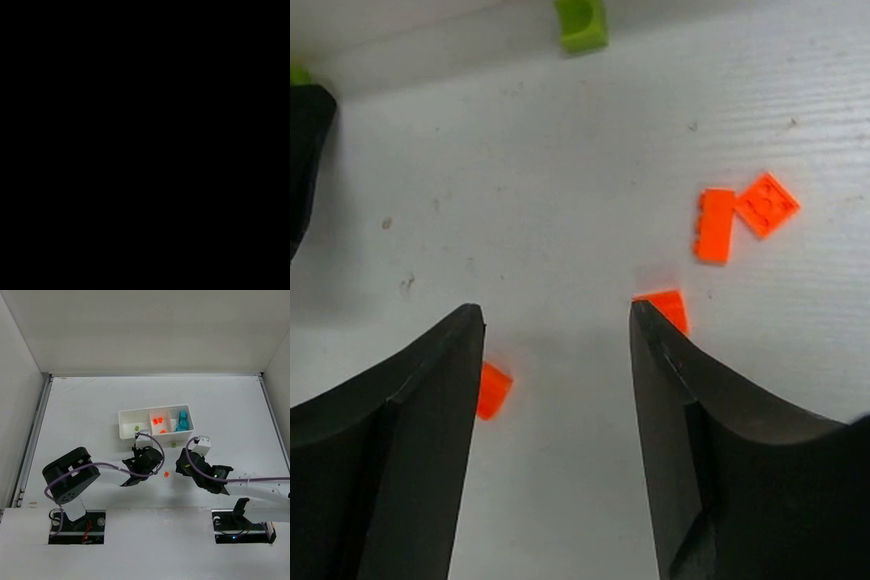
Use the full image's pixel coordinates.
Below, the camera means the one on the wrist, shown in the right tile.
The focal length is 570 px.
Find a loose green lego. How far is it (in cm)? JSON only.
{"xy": [583, 20], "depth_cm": 20.1}
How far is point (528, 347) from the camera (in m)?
0.214
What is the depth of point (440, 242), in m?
0.227
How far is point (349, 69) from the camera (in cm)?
24.4
